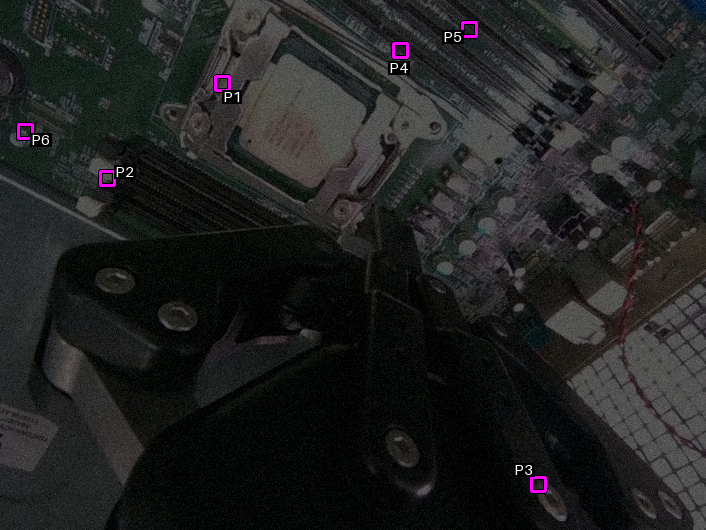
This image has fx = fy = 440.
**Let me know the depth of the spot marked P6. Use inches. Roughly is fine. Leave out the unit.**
7

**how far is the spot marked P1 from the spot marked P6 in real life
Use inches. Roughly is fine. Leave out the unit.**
4

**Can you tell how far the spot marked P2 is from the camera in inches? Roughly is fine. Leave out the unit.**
7

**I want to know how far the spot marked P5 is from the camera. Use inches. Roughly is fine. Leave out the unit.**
6

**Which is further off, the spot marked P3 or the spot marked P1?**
spot marked P1

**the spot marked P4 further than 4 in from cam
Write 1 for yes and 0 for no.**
1

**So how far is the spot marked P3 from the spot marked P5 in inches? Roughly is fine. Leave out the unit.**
6

